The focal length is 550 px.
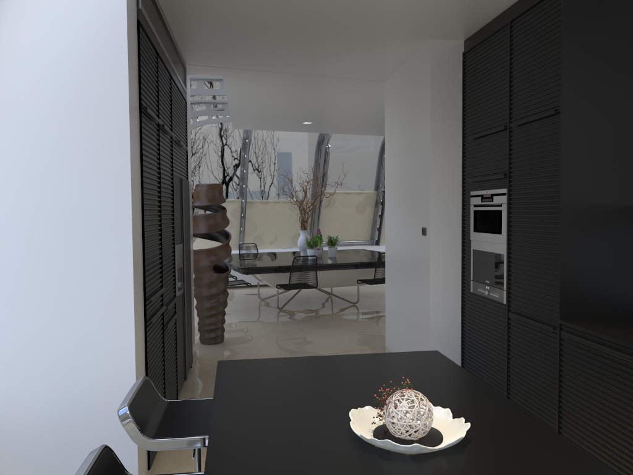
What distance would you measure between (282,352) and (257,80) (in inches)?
115

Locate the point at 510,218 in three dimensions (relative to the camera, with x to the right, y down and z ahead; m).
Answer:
(1.34, -0.13, 3.79)

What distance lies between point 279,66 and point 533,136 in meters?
2.70

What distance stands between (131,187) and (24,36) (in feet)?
2.87

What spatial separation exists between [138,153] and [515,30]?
8.46 feet

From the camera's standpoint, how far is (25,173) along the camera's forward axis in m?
2.69

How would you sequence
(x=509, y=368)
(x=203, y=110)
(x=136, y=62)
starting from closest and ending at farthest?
(x=136, y=62) < (x=509, y=368) < (x=203, y=110)

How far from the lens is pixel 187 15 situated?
3.90m

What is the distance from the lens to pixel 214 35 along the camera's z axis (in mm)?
4340

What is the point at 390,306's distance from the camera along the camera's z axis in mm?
5850

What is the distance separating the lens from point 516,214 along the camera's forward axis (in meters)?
3.70

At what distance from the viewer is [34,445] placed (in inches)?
109

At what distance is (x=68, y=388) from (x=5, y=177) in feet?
3.59

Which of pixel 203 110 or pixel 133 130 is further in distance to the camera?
pixel 203 110

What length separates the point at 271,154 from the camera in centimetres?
1089

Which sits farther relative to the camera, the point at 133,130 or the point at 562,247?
the point at 562,247

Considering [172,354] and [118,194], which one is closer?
[118,194]

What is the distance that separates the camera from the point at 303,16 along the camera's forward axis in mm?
3930

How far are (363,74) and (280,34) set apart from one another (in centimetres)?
150

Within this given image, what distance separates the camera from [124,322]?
2.79 meters

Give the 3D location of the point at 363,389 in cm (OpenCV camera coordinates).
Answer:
(17, 56, 200)

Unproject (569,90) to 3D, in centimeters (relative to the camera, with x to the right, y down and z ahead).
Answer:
(146, -85, 316)

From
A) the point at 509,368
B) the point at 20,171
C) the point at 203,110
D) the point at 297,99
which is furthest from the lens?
the point at 203,110
